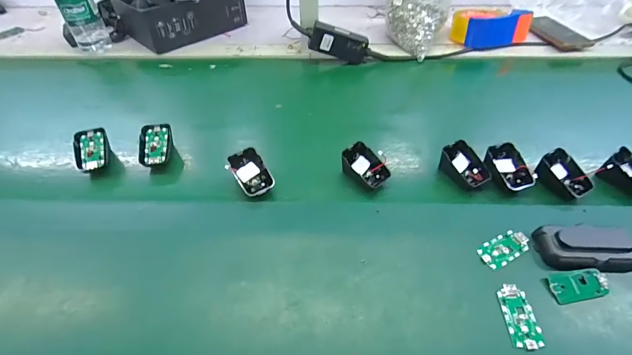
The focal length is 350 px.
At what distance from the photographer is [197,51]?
30.76 inches

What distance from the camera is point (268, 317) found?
1.220ft

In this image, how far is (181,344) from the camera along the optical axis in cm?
36.2

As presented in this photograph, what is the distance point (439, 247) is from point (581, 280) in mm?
152

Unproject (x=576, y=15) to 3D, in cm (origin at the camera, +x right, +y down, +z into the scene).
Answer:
(62.7, -39.1, 84.6)

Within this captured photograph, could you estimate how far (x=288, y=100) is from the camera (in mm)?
801

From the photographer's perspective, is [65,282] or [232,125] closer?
[65,282]

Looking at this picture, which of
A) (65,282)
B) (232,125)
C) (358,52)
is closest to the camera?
(65,282)

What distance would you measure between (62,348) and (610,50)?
3.494 ft

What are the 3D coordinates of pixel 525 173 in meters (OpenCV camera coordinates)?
(0.283, -0.006, 0.473)

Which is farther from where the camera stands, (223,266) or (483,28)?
(483,28)

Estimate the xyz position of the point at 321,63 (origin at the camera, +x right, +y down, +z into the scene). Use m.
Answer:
(0.011, -0.253, 0.778)

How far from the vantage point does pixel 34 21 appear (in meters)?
0.899

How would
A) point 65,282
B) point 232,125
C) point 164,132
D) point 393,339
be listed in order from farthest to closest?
point 232,125 → point 164,132 → point 65,282 → point 393,339

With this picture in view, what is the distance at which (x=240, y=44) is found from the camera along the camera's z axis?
31.25 inches

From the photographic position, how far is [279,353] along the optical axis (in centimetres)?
35.3

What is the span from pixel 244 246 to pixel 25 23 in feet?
3.059

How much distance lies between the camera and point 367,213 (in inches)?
17.94

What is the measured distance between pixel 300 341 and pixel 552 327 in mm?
258

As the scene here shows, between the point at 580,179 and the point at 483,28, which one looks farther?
the point at 483,28

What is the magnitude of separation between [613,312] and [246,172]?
1.492 ft

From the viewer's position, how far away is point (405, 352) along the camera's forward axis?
35.2cm

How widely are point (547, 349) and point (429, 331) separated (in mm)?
114
